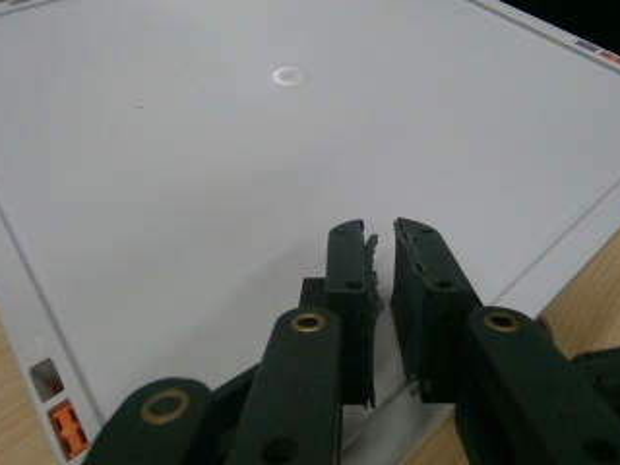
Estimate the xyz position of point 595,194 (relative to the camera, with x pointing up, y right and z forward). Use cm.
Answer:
(1.3, 9.4, 13.2)

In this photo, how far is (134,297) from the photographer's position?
0.368ft

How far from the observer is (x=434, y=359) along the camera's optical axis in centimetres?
7.5

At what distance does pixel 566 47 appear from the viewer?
18.4cm

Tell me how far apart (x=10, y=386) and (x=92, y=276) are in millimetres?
214

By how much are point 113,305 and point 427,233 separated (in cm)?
8.1

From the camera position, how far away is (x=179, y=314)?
0.11 metres

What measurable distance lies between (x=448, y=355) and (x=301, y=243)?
59mm

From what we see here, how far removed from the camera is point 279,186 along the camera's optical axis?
13.6 centimetres

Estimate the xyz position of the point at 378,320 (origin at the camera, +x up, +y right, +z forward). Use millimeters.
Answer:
(-20, 16, 94)

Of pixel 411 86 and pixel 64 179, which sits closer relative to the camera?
pixel 64 179

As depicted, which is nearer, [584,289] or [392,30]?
[392,30]

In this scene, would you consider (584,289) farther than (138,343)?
Yes

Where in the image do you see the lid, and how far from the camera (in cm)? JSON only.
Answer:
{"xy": [217, 146], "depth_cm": 14.8}

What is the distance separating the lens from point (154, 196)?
134 mm

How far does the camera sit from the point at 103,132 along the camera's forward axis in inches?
6.00

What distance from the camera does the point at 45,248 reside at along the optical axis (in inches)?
4.78
